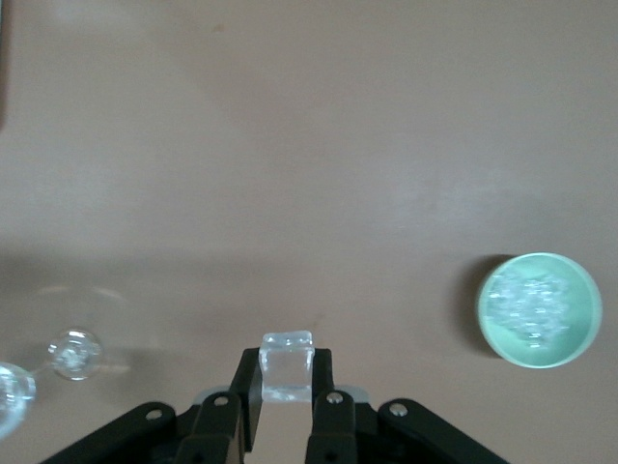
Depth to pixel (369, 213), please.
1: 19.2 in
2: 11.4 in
1: 19.2 in

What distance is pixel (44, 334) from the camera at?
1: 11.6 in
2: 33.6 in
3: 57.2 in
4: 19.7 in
4: 19.7 in

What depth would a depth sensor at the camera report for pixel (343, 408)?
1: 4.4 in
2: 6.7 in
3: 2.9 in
1: 4.4 in

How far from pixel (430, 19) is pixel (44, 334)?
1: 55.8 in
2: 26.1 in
2: 26.1 in

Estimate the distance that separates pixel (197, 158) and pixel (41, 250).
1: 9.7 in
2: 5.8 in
1: 9.7 in

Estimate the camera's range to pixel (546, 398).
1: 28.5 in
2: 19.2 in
2: 19.2 in

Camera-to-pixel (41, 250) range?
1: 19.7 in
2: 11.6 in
1: 19.7 in

